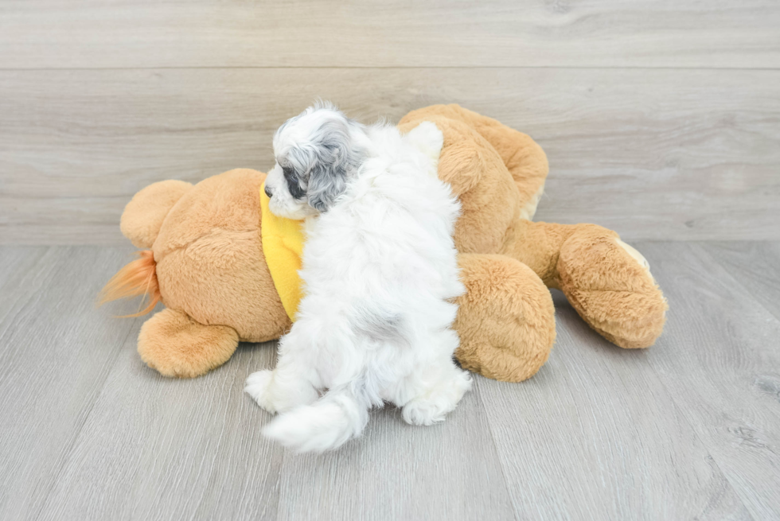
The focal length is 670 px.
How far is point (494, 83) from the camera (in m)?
0.729
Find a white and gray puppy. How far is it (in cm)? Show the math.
Location: (364, 281)
Edges: (360, 433), (367, 128)
Apparent span = √((367 − 360)² + (433 − 128)²) = 305 px
True span ≈ 23.6 cm
Distance from the camera = focal length × true span ÷ apparent span = 670 × 23.6 ÷ 305 = 51.8 cm
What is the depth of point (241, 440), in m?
0.544
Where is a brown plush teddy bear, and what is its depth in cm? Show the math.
Location: (485, 240)
Edges: (111, 280), (641, 256)
Apparent span = √((641 − 111)² + (280 − 256)²) = 531 px
True span ≈ 48.1 cm
Distance from the camera = focal length × true span ÷ apparent span = 670 × 48.1 ÷ 531 = 60.7 cm
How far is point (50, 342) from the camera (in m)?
0.649
